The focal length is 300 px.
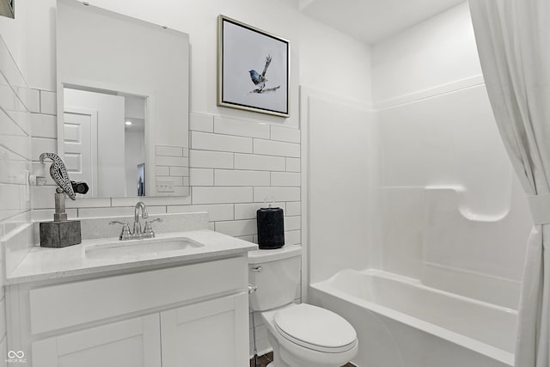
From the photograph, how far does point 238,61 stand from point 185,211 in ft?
3.22

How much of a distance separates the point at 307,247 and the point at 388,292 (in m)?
0.79

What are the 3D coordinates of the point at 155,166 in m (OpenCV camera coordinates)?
(-0.63, -0.09, 1.62)

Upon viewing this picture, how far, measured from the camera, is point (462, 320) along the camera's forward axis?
199 cm

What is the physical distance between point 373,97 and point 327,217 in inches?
47.6

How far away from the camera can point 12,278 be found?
0.83 metres

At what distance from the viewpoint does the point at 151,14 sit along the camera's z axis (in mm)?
1607

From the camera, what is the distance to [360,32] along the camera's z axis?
98.8 inches

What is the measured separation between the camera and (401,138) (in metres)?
2.46

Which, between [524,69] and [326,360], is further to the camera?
[326,360]

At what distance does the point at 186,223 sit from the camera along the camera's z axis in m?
1.68

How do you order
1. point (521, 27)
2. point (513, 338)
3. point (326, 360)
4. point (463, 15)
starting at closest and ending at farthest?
point (521, 27)
point (326, 360)
point (513, 338)
point (463, 15)

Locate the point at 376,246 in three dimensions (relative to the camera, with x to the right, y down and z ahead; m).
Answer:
(0.88, 0.54, 2.62)

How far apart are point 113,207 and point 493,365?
1.87m

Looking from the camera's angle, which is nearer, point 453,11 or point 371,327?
point 371,327

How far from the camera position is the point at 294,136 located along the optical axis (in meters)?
2.17

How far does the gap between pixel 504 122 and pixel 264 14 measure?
63.0 inches

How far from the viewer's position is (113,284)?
982 mm

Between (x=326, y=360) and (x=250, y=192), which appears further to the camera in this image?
(x=250, y=192)

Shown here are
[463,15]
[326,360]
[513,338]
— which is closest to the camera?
[326,360]

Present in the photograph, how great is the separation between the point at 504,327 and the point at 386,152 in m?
1.43

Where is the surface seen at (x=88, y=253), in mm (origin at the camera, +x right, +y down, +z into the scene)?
(-778, 295, 1268)

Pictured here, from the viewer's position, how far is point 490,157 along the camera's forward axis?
6.42ft
